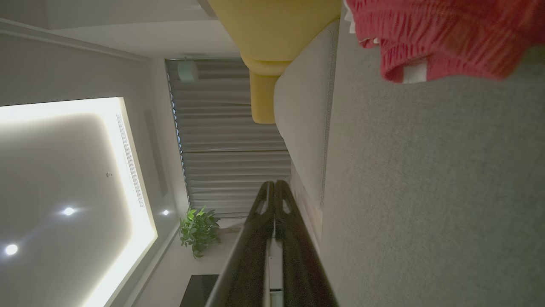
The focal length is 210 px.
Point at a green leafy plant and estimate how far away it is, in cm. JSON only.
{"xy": [199, 226], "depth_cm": 349.2}
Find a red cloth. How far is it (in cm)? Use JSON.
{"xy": [471, 36], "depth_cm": 8.1}
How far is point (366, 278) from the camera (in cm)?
23.9
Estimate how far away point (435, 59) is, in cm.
13.3
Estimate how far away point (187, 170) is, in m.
4.023
